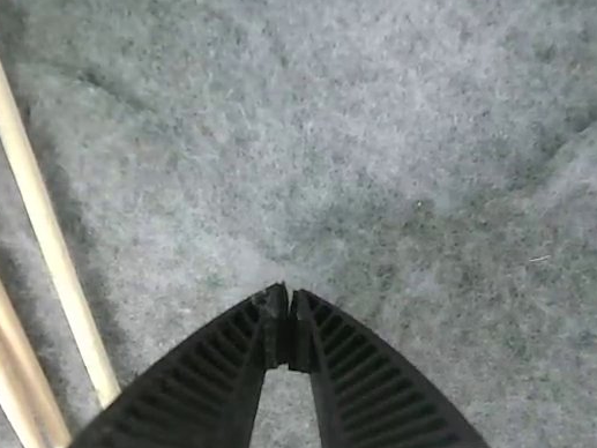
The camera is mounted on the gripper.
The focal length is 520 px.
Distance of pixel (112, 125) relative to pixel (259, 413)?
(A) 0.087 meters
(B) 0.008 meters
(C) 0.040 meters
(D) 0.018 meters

A

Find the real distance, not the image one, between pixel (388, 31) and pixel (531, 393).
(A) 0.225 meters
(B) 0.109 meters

B

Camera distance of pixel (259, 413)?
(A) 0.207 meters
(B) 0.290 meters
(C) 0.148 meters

C

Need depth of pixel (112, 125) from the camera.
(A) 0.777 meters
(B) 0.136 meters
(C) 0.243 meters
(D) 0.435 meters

B

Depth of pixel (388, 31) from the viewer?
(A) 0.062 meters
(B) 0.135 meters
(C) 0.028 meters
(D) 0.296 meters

B

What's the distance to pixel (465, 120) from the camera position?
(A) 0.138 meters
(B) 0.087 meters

A

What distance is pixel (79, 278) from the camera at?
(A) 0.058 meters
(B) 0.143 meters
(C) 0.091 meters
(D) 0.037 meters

B

